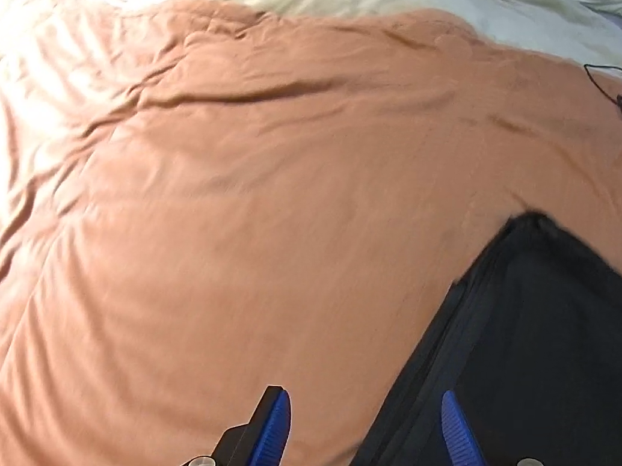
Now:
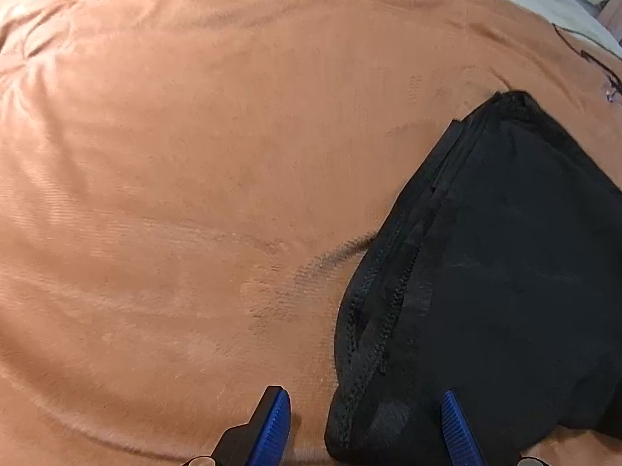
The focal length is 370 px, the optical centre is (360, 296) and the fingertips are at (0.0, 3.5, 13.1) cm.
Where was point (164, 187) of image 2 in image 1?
[191, 394]
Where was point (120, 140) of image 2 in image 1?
[150, 338]
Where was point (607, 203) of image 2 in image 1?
[621, 347]
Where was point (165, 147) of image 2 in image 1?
[187, 347]
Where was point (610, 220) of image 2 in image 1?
[621, 369]
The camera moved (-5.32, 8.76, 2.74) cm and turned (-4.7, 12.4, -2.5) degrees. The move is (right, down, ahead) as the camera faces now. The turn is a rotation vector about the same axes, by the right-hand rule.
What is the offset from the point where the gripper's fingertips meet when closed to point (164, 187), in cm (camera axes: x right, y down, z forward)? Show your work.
In image 1: (191, 394)
Lens distortion: too large to triangulate
Depth ≈ 14.3 cm
Right of the camera ≈ -8.8 cm
Down from the camera ≈ -4.9 cm
From the fingertips = (right, down, depth) − fingertips = (-8.8, -4.9, 14.3) − (0.0, 3.5, 13.1) = (-8.8, -8.4, 1.2) cm
Between the fingers? no
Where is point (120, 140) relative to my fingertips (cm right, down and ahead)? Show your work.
In image 1: (150, 338)
Lens distortion: too large to triangulate
Depth ≈ 14.5 cm
Right of the camera ≈ -12.2 cm
Down from the camera ≈ -7.9 cm
From the fingertips = (right, down, depth) − fingertips = (-12.2, -7.9, 14.5) − (0.0, 3.5, 13.1) = (-12.2, -11.4, 1.4) cm
Between the fingers? no
